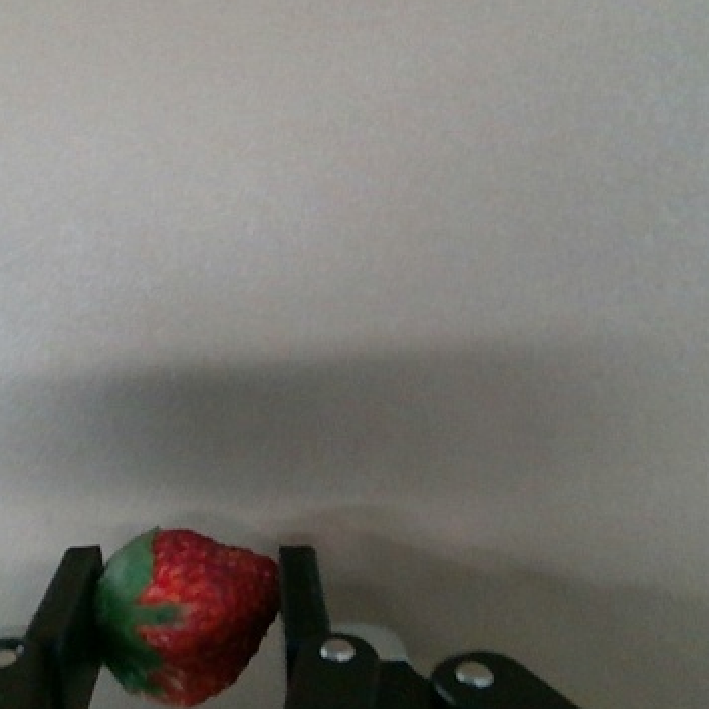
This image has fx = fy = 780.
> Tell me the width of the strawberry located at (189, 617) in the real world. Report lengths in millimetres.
About 32 mm
